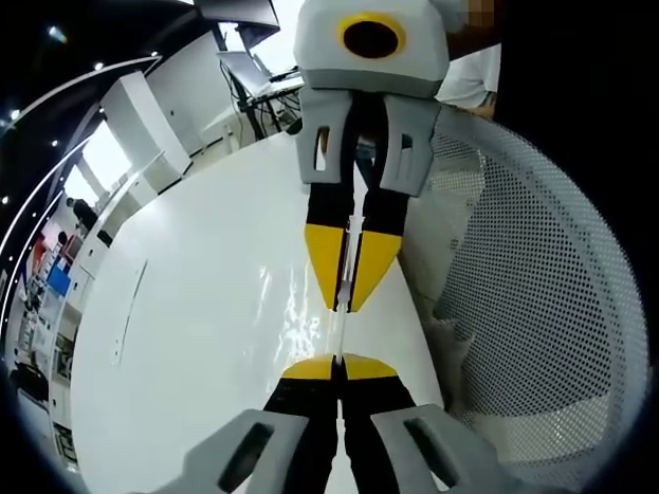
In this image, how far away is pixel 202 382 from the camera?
227 mm

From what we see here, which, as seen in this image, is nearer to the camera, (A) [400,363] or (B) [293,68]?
(A) [400,363]

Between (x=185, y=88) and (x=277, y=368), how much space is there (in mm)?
5096

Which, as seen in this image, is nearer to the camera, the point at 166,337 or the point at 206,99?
the point at 166,337

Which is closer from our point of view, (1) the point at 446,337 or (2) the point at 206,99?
(1) the point at 446,337

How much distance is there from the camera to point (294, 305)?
10.65 inches

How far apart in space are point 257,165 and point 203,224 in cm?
22.8

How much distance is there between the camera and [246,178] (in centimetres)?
54.6

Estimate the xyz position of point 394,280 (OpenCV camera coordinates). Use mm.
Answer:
(75, 39, 252)

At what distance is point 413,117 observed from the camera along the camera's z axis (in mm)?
114

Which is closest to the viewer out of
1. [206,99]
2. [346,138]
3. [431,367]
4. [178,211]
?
[346,138]

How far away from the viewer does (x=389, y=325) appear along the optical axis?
22.2 cm

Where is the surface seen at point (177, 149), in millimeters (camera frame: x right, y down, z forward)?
(-2974, -1905, 3320)

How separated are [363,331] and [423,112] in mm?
209

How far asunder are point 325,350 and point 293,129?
26.46 inches

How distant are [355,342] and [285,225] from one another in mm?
227

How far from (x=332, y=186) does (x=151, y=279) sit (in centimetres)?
52.0

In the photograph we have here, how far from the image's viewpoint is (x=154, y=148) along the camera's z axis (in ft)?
9.137

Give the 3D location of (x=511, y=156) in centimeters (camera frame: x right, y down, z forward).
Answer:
(16.1, -8.2, 13.7)

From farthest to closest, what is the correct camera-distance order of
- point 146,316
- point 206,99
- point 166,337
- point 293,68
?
point 206,99
point 293,68
point 146,316
point 166,337

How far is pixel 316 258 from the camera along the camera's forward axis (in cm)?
14.9

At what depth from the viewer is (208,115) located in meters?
3.525

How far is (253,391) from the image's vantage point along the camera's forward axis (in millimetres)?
209
